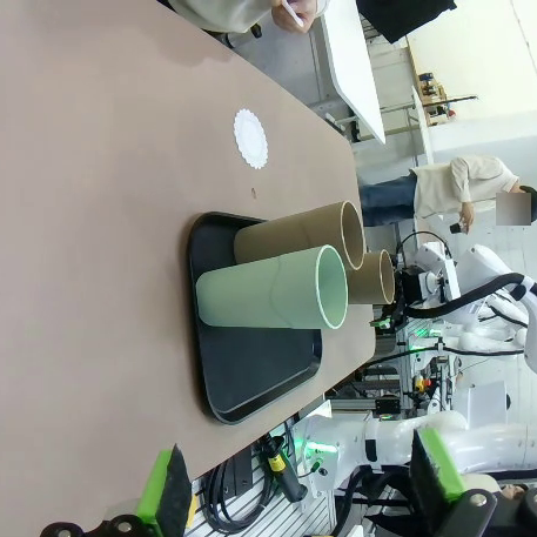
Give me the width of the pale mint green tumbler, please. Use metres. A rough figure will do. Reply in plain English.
I'd estimate 0.07 meters.

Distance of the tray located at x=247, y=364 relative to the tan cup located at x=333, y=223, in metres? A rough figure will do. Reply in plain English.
About 0.22 meters, straight-line.

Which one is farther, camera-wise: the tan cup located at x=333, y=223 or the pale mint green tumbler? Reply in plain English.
The tan cup is deeper.

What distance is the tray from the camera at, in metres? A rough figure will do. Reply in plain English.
Around 0.56 meters.

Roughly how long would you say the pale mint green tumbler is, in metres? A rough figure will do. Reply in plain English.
0.17 meters.

